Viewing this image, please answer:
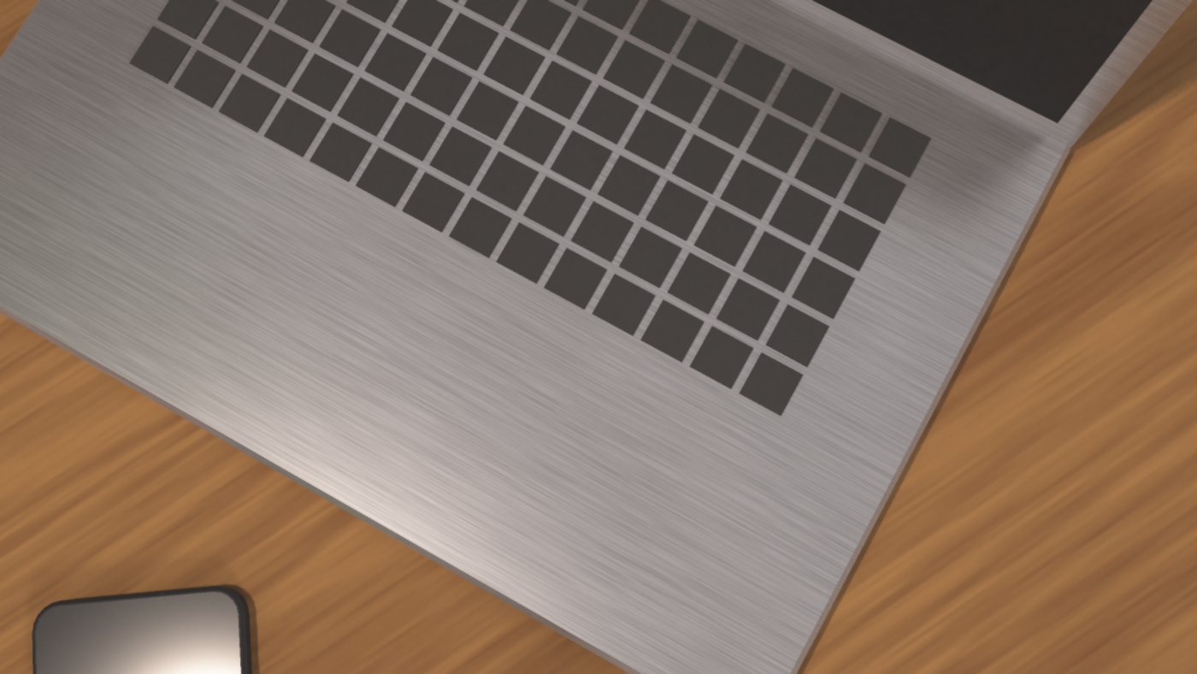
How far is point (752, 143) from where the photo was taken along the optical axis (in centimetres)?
51.0

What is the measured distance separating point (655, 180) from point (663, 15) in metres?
0.061

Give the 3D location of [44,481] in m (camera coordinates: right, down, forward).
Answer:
(-0.193, 0.051, 0.510)

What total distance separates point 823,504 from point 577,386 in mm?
91

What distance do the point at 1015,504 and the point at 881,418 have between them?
55mm

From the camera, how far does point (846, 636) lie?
49.1cm

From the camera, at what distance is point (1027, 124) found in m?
0.509

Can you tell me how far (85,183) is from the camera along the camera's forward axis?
517 millimetres

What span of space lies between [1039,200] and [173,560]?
0.323 metres

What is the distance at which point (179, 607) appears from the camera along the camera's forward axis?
19.38 inches

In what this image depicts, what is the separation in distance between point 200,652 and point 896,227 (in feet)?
0.905

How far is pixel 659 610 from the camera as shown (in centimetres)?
48.3

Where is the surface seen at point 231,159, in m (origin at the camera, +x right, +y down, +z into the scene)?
(-0.130, -0.063, 0.517)

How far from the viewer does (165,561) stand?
1.652 ft

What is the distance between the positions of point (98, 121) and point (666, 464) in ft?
0.772

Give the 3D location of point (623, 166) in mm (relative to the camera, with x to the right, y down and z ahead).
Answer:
(9, -59, 510)

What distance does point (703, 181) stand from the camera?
508 millimetres

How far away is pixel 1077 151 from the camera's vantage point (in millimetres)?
519

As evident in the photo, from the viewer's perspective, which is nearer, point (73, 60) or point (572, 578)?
point (572, 578)
